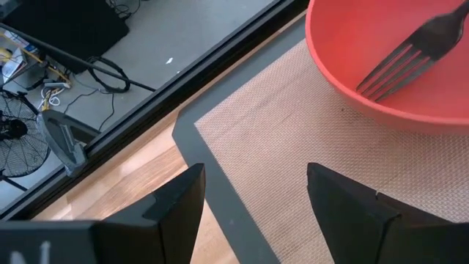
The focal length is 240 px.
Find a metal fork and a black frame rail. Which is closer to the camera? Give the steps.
Metal fork: at (434, 39), depth ≈ 16.1 cm
Black frame rail: at (254, 31), depth ≈ 24.8 cm
Comparison: 16.1 < 24.8
Closer: metal fork
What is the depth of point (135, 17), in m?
2.037
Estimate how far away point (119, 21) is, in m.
1.914
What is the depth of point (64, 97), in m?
1.867
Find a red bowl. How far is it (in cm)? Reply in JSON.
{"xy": [357, 28], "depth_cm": 18.6}
